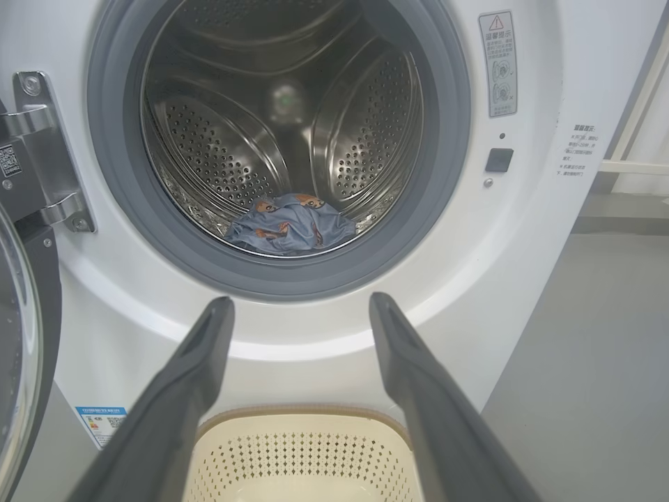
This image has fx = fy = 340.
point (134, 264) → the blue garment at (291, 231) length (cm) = 20.9
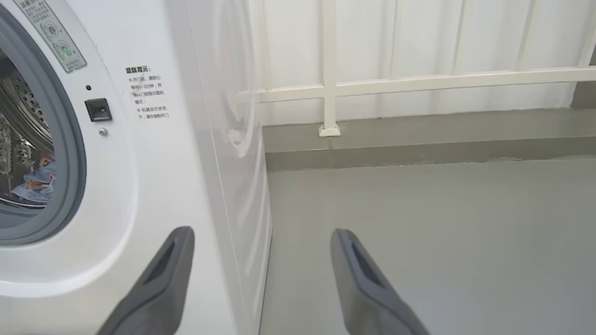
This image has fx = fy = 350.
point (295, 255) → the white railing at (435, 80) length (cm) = 70.3
